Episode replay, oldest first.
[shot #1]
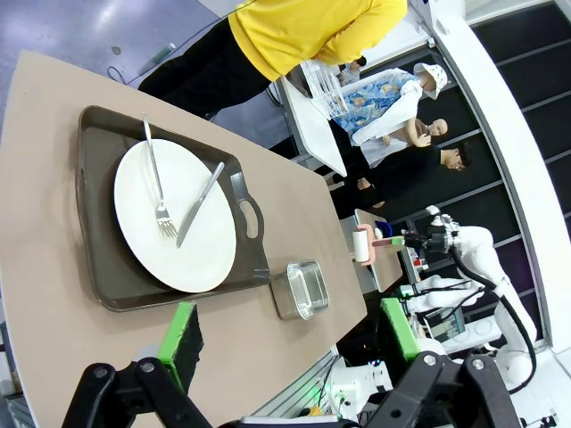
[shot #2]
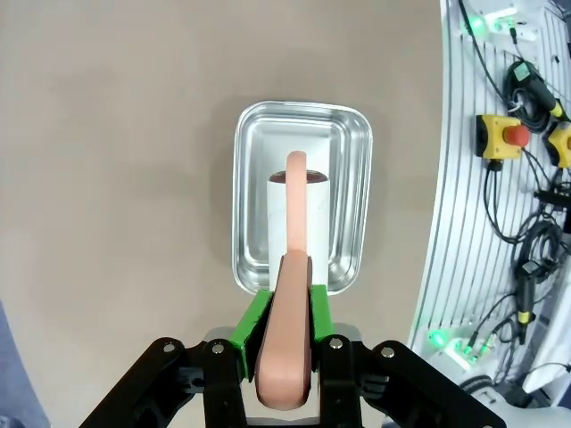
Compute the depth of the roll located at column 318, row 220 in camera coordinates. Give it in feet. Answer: 0.7
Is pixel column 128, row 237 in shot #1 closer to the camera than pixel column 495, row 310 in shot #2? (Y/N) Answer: Y
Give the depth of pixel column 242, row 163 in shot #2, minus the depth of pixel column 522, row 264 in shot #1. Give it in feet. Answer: -10.9
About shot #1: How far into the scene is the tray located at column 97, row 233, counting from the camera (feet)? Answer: 1.2
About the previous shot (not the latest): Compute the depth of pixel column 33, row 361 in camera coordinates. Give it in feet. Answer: 0.8
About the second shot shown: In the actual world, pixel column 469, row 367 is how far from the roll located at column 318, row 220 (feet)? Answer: 1.8
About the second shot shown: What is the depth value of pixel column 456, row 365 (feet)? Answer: 1.8
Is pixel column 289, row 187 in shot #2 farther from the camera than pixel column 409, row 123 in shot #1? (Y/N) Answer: N
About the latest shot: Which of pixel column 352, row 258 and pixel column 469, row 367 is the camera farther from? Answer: pixel column 469, row 367
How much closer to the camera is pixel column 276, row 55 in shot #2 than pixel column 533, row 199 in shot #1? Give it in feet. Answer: 9.9
